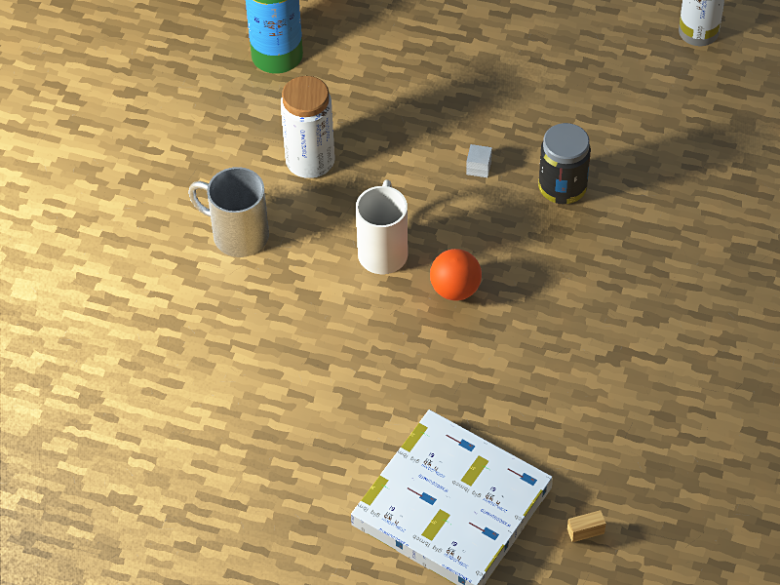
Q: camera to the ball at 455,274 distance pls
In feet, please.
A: 9.4 ft
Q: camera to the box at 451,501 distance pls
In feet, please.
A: 8.9 ft
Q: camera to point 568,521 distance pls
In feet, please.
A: 8.8 ft
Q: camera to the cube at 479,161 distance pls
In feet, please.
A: 9.9 ft
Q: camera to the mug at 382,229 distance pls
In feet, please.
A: 9.4 ft
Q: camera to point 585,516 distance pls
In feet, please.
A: 8.8 ft
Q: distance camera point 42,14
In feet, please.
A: 10.6 ft
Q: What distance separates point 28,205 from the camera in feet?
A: 9.9 ft
